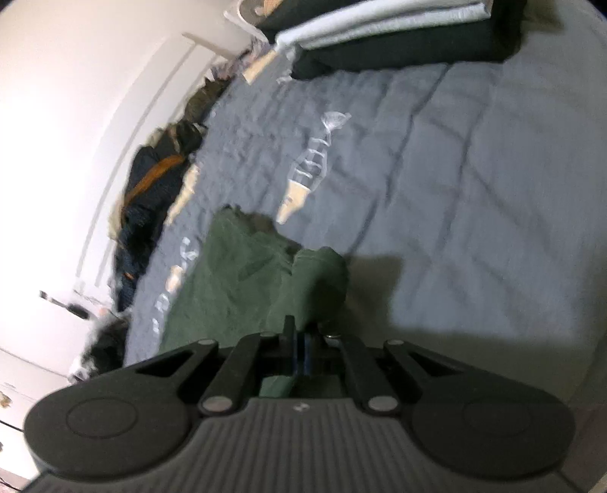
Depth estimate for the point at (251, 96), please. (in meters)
Looks like 0.629 m.

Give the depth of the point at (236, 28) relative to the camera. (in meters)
Roughly 1.383 m from the viewpoint.

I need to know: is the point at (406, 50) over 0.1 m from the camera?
Yes

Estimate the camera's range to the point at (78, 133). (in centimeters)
Estimated at 119.7 cm.

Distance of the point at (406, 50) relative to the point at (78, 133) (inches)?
Looks like 72.5 in.

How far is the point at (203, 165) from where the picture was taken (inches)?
27.7 in.

